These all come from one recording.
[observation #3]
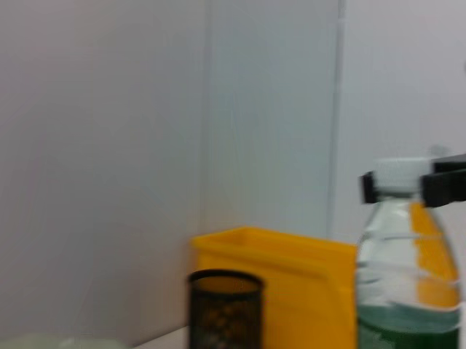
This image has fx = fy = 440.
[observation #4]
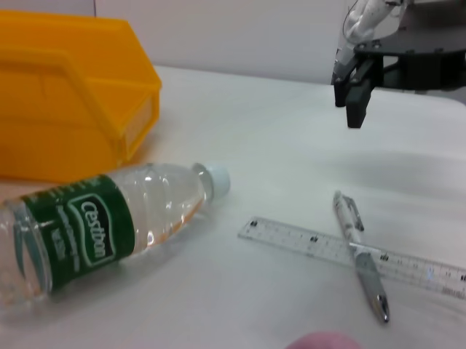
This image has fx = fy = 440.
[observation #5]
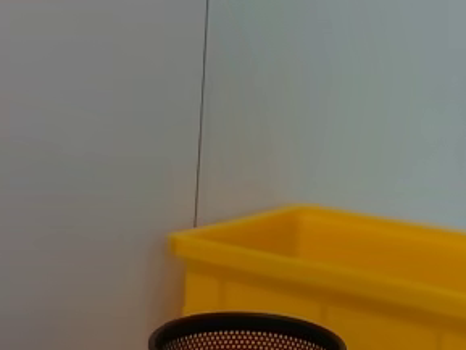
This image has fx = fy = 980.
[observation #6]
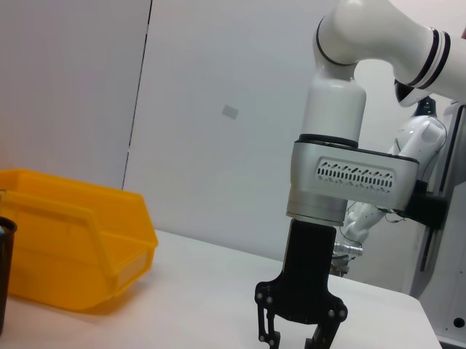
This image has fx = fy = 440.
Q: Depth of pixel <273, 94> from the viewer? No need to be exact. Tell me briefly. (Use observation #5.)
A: It's roughly 61 centimeters from the lens.
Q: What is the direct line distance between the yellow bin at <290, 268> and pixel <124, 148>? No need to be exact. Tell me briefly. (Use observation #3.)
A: Roughly 23 centimeters in a straight line.
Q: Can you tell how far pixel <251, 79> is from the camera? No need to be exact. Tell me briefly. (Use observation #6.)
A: 85 centimeters or so.
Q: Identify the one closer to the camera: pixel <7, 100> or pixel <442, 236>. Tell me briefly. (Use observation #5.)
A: Closer: pixel <7, 100>
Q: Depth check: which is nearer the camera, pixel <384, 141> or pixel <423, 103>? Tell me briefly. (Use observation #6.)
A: Pixel <423, 103> is nearer.
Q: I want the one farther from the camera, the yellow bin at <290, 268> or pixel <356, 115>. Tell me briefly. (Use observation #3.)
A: Pixel <356, 115> is further.
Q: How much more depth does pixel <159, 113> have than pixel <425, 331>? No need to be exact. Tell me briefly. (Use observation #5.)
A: 8 centimeters behind.
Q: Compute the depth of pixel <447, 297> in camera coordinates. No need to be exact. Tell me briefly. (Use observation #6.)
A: The depth is 194 centimeters.
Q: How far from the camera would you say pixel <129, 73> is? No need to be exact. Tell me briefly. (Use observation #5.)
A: Around 51 centimeters.
